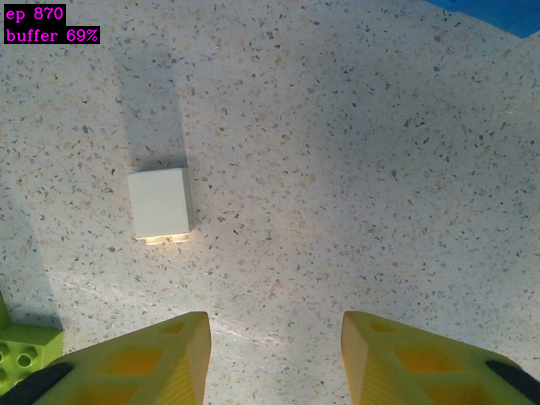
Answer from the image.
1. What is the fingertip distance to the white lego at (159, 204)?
Around 0.120 metres
